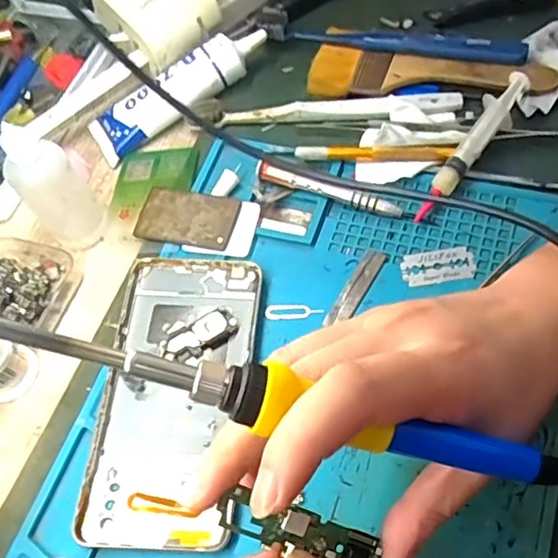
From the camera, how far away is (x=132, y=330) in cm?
33.3

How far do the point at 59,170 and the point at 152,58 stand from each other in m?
0.122

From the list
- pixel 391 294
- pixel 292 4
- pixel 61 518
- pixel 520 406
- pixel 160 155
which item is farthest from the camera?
pixel 292 4

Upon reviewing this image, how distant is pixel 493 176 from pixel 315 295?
135mm

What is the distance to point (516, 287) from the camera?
9.55 inches

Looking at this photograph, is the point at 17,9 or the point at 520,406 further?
the point at 17,9

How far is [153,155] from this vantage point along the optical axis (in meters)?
0.416

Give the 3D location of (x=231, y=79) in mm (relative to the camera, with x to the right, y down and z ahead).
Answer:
(-30, -133, 425)

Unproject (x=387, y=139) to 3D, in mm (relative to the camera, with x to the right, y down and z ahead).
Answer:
(71, -88, 381)

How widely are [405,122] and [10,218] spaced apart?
266mm

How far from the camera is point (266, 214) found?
0.374 meters

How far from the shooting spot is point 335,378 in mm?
165

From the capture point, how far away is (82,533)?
0.913 feet

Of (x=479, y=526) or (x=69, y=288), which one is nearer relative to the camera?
(x=479, y=526)

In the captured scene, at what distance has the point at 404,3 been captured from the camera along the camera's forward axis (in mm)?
463

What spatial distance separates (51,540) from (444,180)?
0.290 m

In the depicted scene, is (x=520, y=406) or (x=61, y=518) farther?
(x=61, y=518)

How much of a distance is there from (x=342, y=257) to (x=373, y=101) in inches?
4.62

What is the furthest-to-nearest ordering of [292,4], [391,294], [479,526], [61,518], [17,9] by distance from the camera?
[17,9]
[292,4]
[391,294]
[61,518]
[479,526]

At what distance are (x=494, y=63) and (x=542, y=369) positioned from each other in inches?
10.02

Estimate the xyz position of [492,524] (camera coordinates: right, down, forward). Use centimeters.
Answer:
(10.0, 11.5, 24.9)

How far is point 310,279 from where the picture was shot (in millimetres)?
342

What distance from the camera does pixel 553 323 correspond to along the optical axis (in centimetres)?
22.3
